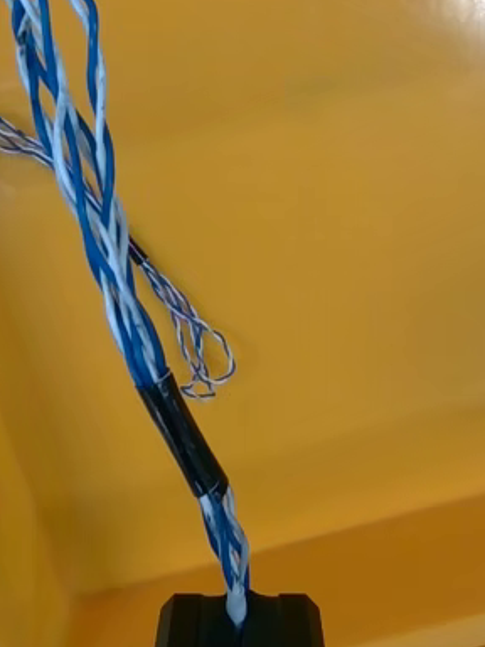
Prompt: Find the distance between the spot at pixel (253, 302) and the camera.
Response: About 28.3 centimetres.

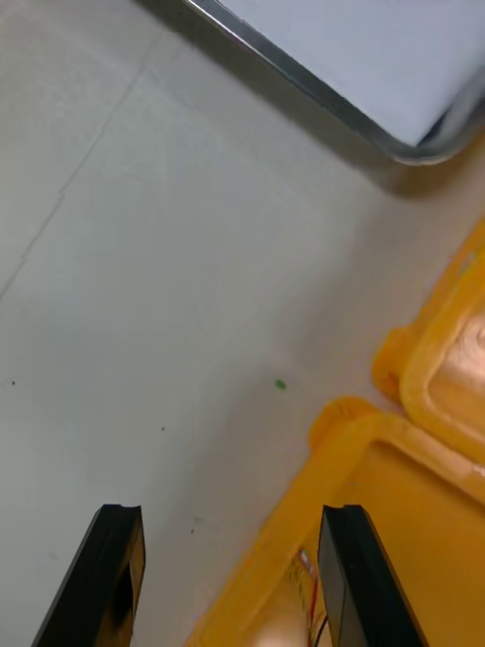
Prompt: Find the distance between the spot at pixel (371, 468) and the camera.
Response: About 26.9 centimetres.

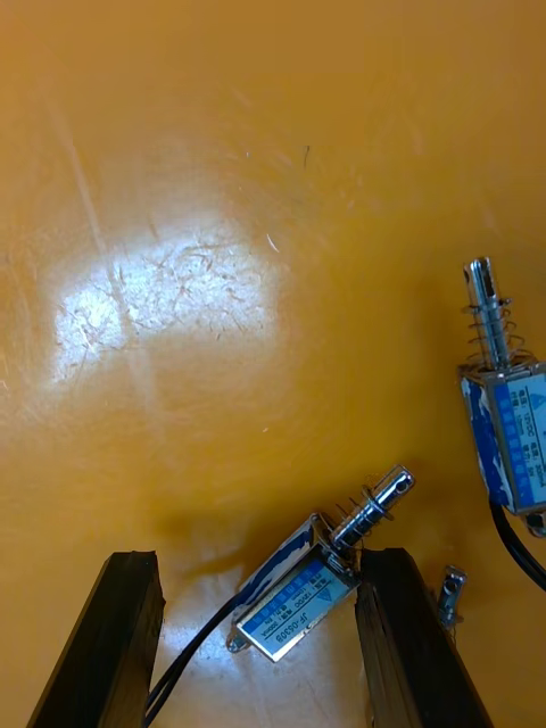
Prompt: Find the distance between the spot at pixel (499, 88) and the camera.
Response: About 9.5 centimetres.

